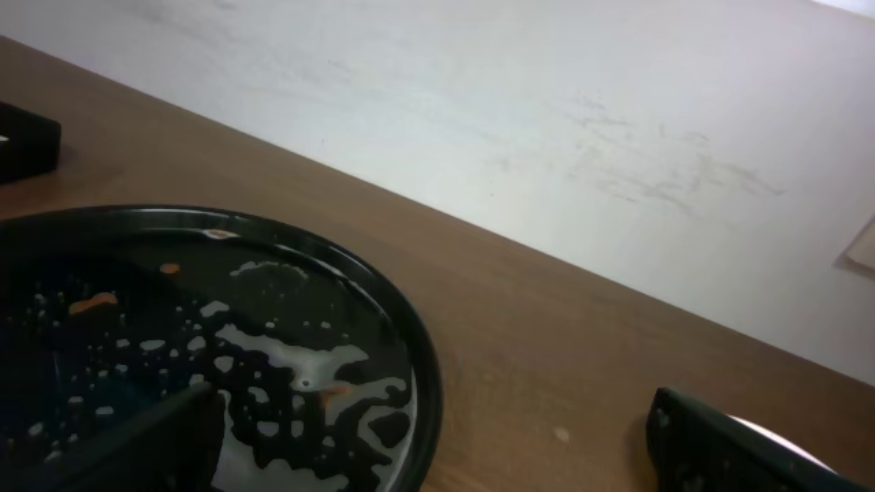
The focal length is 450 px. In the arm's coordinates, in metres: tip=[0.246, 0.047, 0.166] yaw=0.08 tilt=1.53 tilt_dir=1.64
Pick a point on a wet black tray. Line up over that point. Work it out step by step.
Wet black tray: at (162, 298)
Going straight down, the gripper lands: below the image
Offset right in the image ≈ -0.169 m
Offset up in the image ≈ 0.213 m
Image right, in the arm's axes = (cos(yaw), sin(yaw)) = (cos(0.08), sin(0.08)) = (0.997, 0.080)
Image up, in the arm's axes = (-sin(yaw), cos(yaw)) = (-0.080, 0.997)
Move = offset right × image right + offset up × image up = -0.169 × (0.997, 0.080) + 0.213 × (-0.080, 0.997) = (-0.186, 0.199) m
Target = tip + move = (0.246, 0.047) + (-0.186, 0.199) = (0.060, 0.246) m
Length of the move = √((-0.186)² + 0.199²) = 0.272 m
Lined up to begin with (within 0.02 m)? 0.272 ≥ 0.02, so no
